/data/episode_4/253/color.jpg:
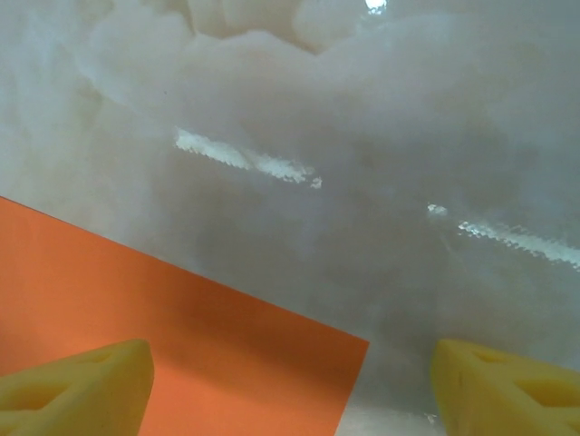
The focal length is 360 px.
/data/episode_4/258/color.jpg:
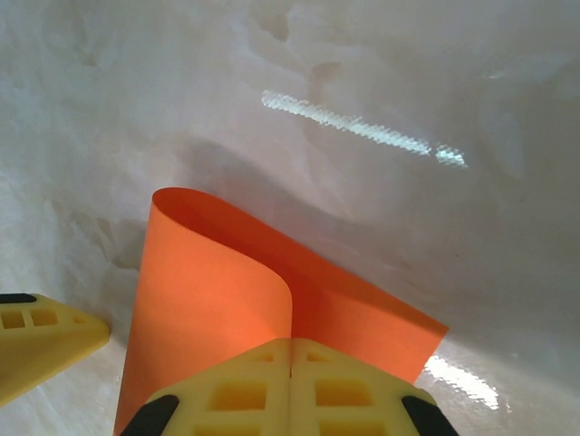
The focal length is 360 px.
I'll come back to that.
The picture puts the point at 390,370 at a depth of 10.3 cm.
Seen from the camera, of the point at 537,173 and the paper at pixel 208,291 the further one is the paper at pixel 208,291.
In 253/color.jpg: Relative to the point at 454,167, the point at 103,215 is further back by 2.2 cm.
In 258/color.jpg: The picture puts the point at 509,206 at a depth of 8.2 cm.
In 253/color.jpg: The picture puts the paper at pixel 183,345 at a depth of 10.8 cm.
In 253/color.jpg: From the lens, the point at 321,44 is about 9.0 cm away.
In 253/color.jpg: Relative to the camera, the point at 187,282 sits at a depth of 10.6 cm.
